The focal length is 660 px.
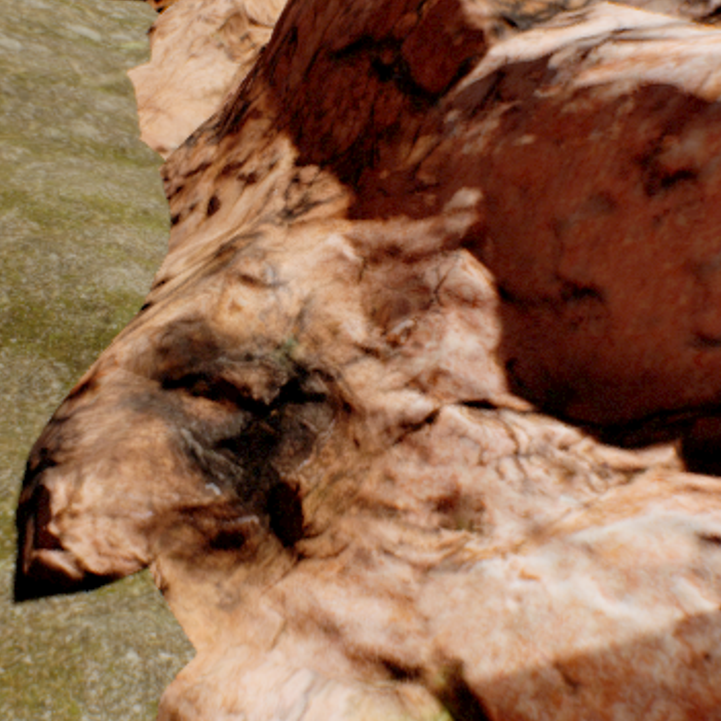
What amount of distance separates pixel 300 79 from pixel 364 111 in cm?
203

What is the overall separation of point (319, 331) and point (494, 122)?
3.33 metres

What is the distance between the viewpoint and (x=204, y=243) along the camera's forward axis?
10.4 metres

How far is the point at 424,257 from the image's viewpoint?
8.03 m

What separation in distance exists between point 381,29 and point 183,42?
9787 mm

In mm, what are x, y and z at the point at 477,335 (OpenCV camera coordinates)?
(1242, -317, 7476)

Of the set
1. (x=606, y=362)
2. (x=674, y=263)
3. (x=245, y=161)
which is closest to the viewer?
(x=674, y=263)

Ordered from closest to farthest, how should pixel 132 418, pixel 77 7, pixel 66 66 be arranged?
pixel 132 418 < pixel 66 66 < pixel 77 7

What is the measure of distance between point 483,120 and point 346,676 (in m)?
6.26

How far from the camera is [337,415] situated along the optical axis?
7688mm

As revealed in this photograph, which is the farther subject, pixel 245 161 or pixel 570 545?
pixel 245 161

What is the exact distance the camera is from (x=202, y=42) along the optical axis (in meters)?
16.6

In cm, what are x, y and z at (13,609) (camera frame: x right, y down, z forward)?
(-357, 252, 663)

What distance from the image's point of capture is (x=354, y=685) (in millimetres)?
5988

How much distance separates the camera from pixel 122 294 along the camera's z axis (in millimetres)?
9713

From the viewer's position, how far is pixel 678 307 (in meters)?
6.58

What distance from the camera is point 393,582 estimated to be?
6.67 metres

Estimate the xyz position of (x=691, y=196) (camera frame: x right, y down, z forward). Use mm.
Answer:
(3023, -1572, 6437)

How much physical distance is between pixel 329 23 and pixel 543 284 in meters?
6.05

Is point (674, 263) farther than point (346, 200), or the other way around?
point (346, 200)

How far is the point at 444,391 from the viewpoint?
7373 millimetres

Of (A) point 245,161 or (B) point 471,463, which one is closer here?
(B) point 471,463

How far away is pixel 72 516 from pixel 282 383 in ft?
9.26
